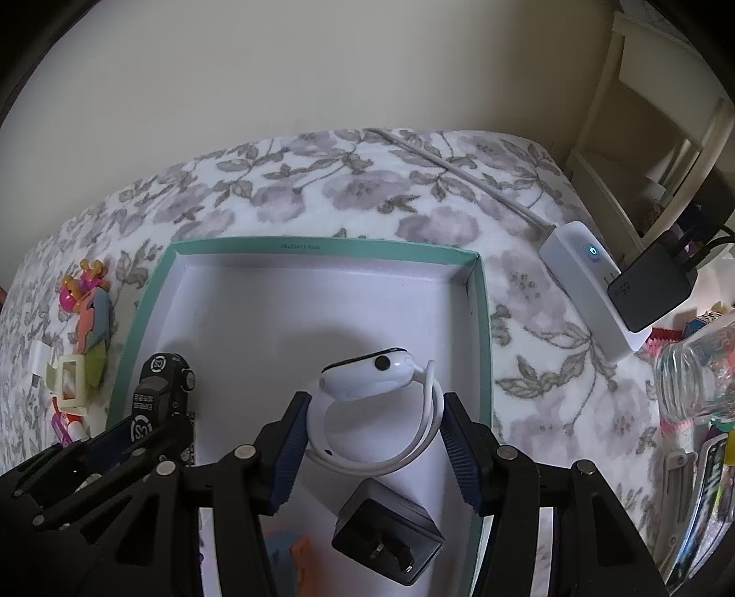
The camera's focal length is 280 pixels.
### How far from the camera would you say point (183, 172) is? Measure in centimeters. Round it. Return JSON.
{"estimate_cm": 27}

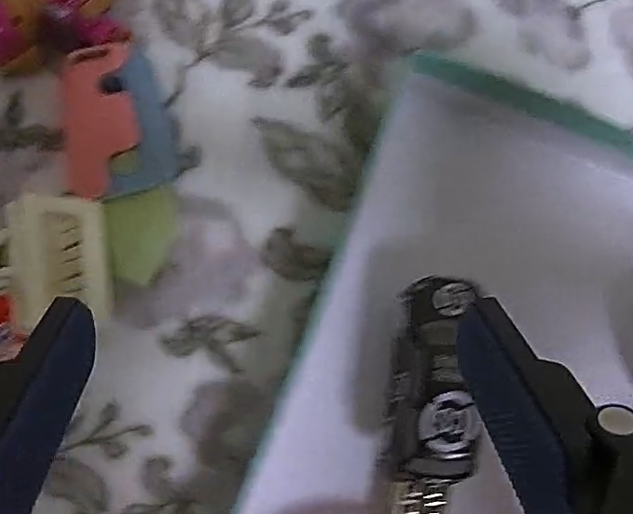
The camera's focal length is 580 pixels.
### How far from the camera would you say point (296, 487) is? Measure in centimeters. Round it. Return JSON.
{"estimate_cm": 21}

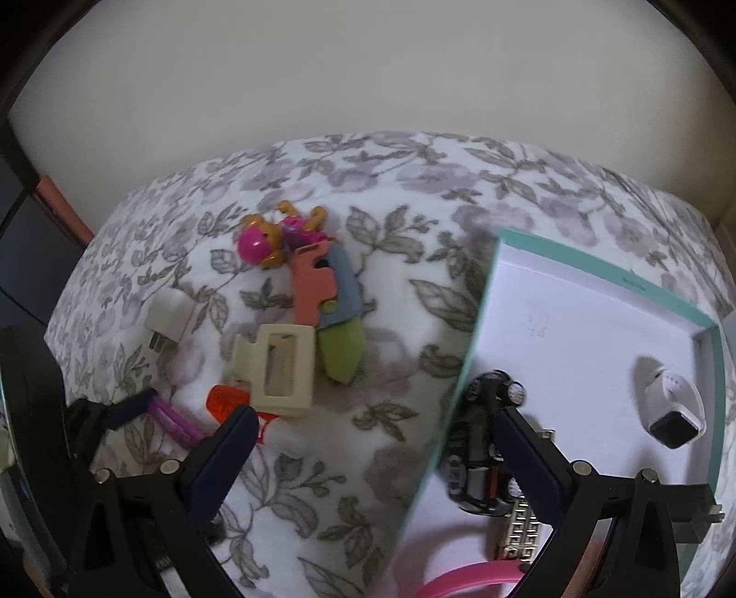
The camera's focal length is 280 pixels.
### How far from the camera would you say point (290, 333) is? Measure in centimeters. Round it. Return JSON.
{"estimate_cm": 17}

